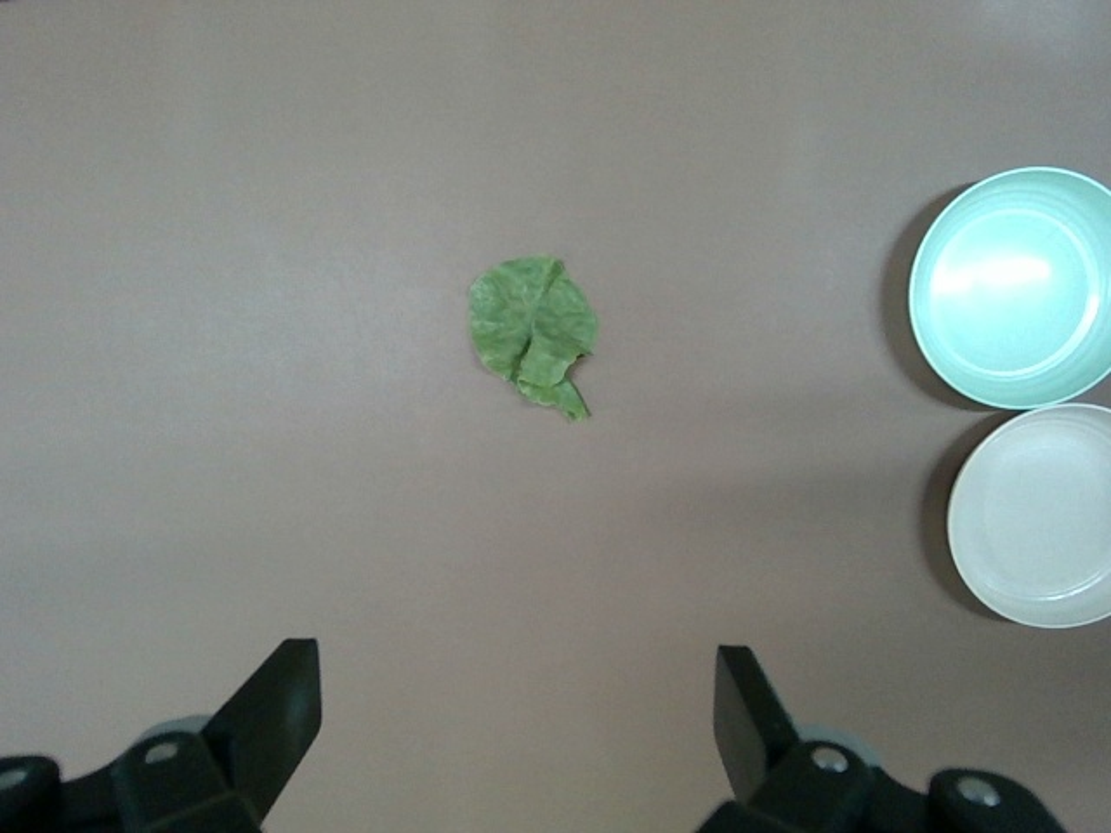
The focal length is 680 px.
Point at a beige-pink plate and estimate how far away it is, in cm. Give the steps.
Position in the image: (1042, 514)
Opposite edges: (1028, 413), (1028, 625)
Apparent size = 625 - 413 = 212 px
Real size ≈ 18.8 cm
Distance = focal length · real size / apparent size = 680 · 18.8 / 212 = 60.3 cm
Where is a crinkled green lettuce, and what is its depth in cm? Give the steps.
Position in the image: (533, 332)
Opposite edges: (533, 257), (533, 401)
Apparent size = 401 - 257 = 144 px
Real size ≈ 12.4 cm
Distance = focal length · real size / apparent size = 680 · 12.4 / 144 = 58.6 cm
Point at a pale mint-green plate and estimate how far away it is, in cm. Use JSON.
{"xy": [1016, 287], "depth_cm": 57.2}
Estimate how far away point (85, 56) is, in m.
0.567
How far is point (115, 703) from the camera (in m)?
0.627
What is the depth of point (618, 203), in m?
0.575
